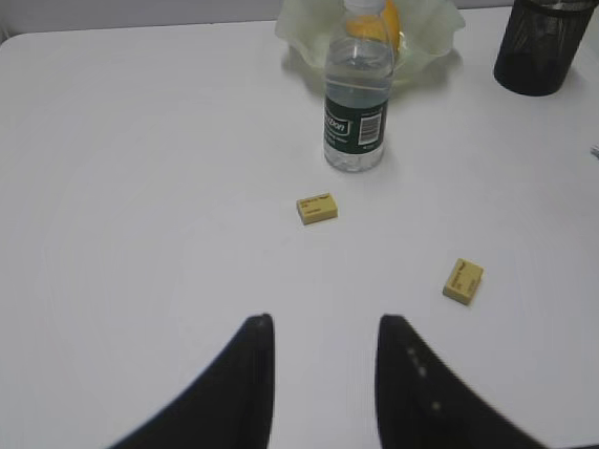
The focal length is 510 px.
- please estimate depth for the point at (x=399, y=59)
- ~61.3 centimetres
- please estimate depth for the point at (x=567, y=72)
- ~57.4 centimetres
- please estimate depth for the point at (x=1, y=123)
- ~56.4 centimetres
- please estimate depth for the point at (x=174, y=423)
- ~7.6 centimetres
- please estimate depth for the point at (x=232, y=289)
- ~41.7 centimetres
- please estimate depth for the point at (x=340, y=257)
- ~43.5 centimetres
